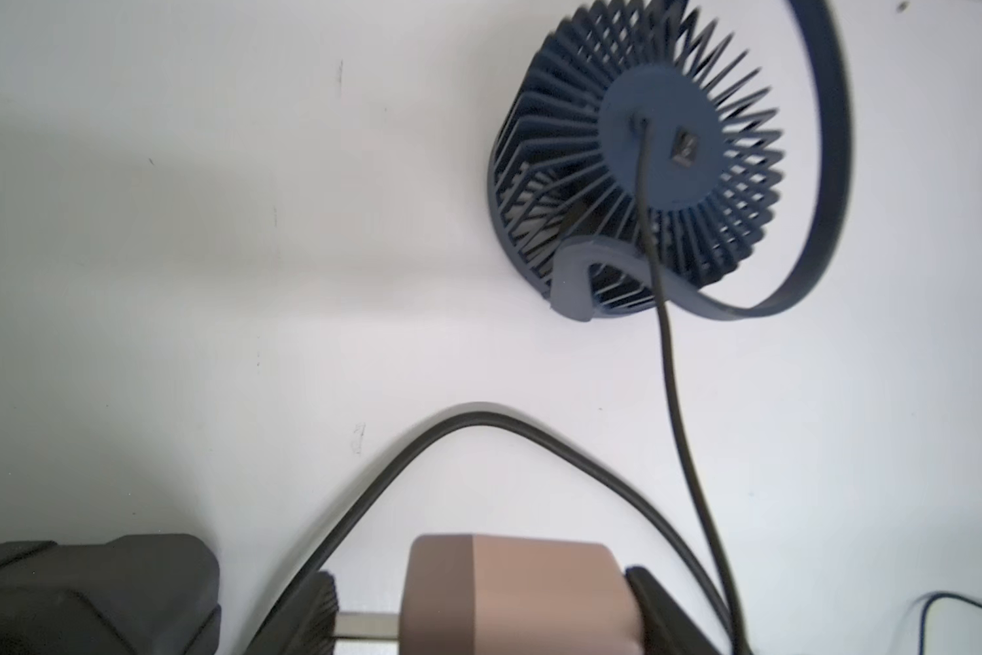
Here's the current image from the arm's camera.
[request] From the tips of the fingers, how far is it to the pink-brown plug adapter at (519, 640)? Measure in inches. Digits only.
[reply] 1.1
